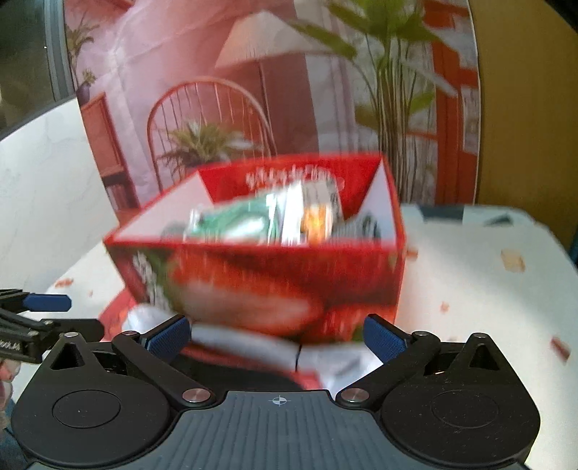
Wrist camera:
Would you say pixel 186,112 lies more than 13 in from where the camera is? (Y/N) Y
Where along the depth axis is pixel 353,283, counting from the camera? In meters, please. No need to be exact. 0.19 m
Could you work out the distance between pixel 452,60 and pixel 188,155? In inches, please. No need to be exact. 29 in
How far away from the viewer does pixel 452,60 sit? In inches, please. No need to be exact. 14 in
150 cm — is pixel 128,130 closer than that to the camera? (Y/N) Y
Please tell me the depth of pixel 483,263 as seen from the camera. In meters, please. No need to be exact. 0.30 m
